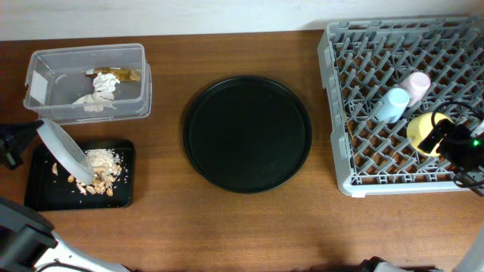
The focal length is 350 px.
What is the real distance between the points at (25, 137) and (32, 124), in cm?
4.2
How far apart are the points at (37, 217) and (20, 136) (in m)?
0.23
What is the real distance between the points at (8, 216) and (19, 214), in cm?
1.3
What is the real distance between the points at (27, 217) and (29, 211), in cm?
3.9
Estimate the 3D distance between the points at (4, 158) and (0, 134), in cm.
5.0
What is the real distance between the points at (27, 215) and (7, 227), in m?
0.03
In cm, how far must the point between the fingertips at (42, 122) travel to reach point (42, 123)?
1.0
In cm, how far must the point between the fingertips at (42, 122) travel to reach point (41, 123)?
1.1
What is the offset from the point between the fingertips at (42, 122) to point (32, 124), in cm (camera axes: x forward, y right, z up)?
-1.3, -1.5, -0.4
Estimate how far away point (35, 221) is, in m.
0.50
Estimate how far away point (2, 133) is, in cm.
66.1
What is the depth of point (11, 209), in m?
0.48
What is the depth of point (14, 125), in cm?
70.0
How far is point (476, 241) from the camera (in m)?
0.43
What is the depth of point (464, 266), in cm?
40.8
